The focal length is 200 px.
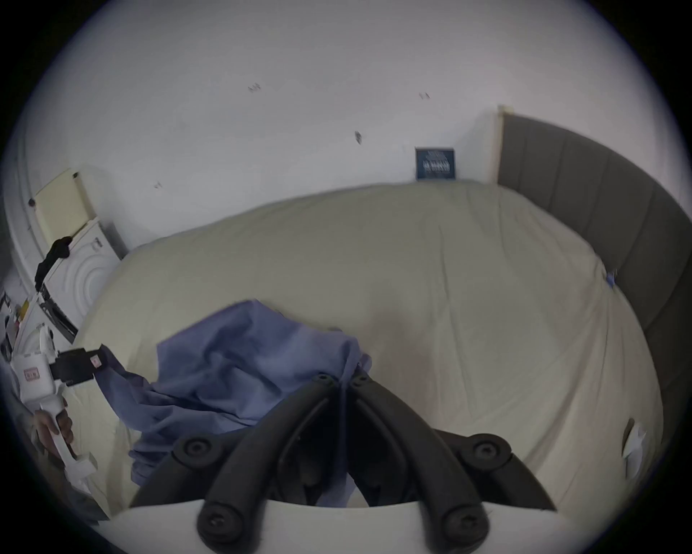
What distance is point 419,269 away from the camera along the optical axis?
1.151 feet

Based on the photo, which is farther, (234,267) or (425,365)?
(234,267)

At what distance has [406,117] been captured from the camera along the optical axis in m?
0.591

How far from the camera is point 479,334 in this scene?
24.3cm

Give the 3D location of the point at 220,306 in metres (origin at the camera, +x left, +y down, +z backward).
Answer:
(0.253, 0.058, -0.359)

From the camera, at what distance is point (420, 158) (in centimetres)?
69.9

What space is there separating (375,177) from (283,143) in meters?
0.386

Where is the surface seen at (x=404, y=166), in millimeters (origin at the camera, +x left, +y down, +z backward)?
(-236, -444, -726)

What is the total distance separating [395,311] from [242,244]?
458 millimetres

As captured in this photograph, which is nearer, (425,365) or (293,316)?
(425,365)

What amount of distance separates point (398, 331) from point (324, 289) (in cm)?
14.7

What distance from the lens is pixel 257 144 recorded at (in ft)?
2.078

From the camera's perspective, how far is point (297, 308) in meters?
0.331

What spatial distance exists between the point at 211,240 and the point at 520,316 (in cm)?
84.3

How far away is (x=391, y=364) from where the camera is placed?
9.54 inches

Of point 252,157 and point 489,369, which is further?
point 252,157

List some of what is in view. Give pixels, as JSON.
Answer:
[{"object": "grey padded headboard", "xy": [599, 211]}]

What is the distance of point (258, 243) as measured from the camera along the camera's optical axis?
51.2 centimetres
